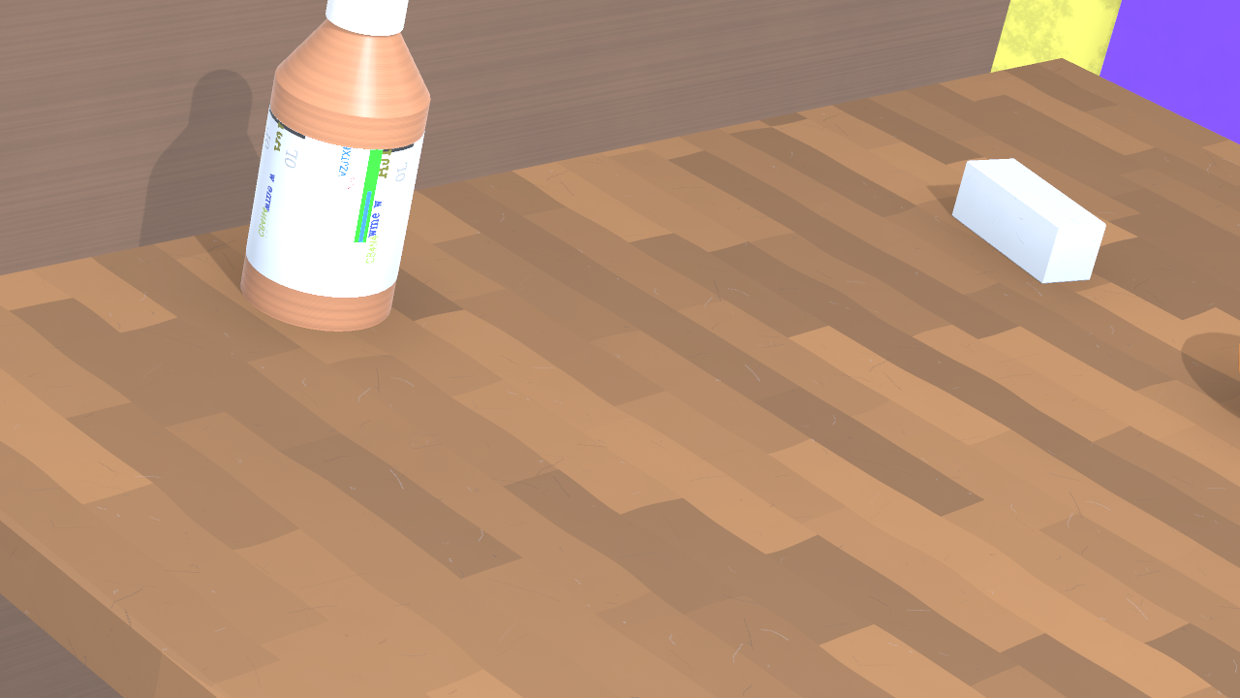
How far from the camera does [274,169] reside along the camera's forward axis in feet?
3.65

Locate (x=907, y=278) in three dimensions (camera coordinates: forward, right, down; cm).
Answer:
(129.3, 12.8, -3.1)

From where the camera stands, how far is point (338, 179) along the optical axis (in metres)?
1.10

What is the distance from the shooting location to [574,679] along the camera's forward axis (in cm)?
94.6

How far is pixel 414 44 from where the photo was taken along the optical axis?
1302 mm

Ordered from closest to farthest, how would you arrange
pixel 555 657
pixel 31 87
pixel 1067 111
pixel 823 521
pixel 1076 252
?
pixel 555 657 < pixel 823 521 < pixel 31 87 < pixel 1076 252 < pixel 1067 111

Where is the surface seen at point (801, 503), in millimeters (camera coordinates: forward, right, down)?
(1085, 68, 58)

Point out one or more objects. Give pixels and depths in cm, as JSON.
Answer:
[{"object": "bottle", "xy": [337, 172], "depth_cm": 110.1}]

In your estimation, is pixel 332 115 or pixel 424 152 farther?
pixel 424 152

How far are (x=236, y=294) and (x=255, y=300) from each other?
0.01m

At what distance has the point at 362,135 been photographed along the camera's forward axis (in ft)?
3.59

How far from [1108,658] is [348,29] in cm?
36.4

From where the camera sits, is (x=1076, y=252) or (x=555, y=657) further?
(x=1076, y=252)

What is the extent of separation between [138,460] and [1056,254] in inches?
18.92

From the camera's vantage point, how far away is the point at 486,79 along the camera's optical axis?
4.425ft

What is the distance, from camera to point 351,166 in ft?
3.61

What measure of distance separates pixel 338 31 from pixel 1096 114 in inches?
22.44

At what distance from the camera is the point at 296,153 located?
1102 millimetres
